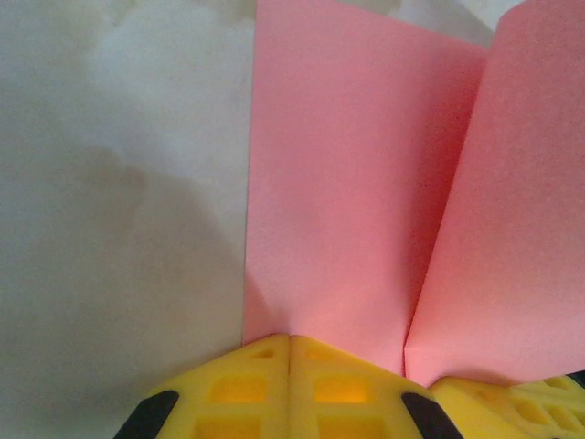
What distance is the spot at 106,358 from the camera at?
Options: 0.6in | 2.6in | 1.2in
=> 2.6in
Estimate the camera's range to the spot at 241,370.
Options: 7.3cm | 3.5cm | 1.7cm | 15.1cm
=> 7.3cm
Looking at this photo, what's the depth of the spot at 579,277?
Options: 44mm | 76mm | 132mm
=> 76mm
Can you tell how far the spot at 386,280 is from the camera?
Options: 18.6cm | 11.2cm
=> 11.2cm
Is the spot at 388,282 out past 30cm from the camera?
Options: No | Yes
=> No
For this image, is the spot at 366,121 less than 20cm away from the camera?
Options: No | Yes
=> Yes
